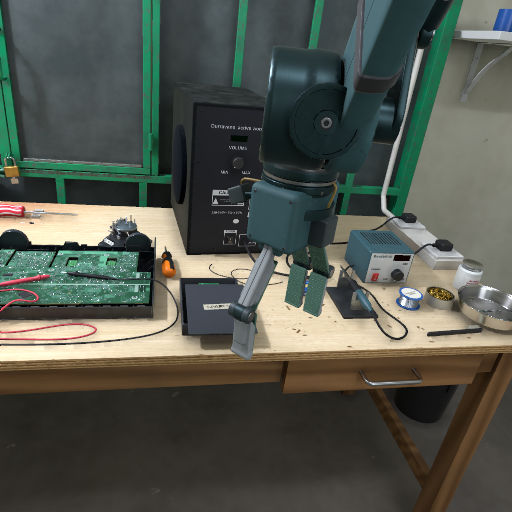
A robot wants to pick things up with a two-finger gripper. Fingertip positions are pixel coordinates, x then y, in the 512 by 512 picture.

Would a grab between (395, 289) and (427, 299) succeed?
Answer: No

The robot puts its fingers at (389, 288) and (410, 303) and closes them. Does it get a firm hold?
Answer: No

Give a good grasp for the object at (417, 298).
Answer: [[392, 296], [425, 307]]

